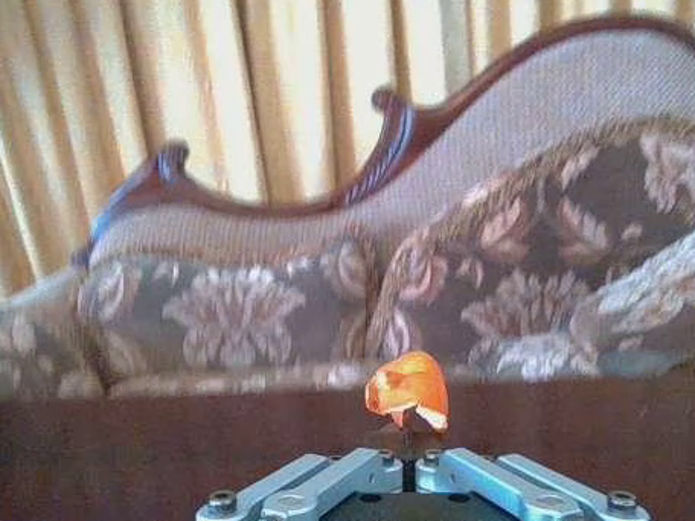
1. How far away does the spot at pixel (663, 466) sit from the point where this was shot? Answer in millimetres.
Roughly 262 mm.
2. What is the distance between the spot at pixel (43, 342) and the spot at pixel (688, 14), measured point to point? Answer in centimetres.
The distance is about 199.0 cm.
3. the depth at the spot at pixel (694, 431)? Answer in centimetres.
Maybe 28.3 cm.
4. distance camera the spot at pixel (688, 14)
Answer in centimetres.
It's about 181.2 cm away.
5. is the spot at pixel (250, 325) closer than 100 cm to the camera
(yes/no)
no
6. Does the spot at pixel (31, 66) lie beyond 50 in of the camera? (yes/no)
yes
